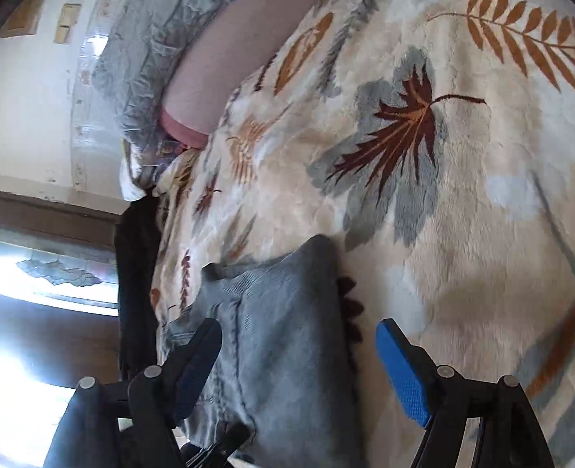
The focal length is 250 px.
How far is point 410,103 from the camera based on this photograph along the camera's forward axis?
14.7 cm

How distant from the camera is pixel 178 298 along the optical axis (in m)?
0.482

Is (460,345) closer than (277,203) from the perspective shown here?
Yes

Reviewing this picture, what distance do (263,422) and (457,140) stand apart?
25.6 cm

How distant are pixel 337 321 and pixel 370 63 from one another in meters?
0.223

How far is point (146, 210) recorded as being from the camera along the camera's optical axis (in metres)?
0.823

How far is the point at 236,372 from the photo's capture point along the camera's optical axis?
0.209 m

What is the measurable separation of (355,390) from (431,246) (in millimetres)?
102

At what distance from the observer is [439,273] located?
0.112 m

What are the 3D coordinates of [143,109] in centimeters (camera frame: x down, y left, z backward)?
(-34.9, 39.3, -53.6)

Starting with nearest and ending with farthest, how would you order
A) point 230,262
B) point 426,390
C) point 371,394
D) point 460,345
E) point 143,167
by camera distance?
point 426,390, point 460,345, point 371,394, point 230,262, point 143,167

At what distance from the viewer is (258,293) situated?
211 mm

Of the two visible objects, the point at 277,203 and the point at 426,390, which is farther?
the point at 277,203

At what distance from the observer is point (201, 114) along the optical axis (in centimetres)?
56.5

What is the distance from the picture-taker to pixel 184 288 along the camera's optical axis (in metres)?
0.468

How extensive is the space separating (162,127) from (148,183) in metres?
0.234

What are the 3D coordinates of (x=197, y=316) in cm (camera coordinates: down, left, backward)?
(11.9, 13.3, -33.3)

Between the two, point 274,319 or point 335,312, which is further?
point 274,319

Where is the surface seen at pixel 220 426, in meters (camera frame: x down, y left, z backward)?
(0.219, 0.081, -0.216)

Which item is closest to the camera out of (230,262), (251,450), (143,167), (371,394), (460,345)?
(460,345)

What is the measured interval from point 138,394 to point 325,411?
0.371ft

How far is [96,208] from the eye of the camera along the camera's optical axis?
1142mm
